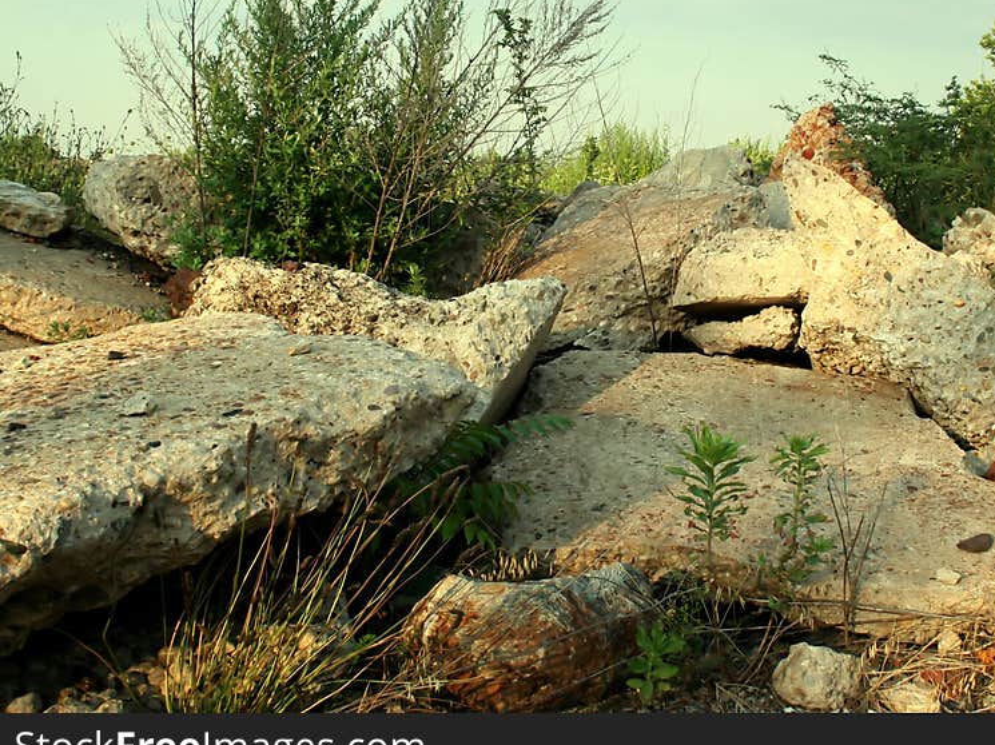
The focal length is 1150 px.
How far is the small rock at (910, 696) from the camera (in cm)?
402.7
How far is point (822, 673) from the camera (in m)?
4.02
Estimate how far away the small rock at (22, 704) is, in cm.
350.0
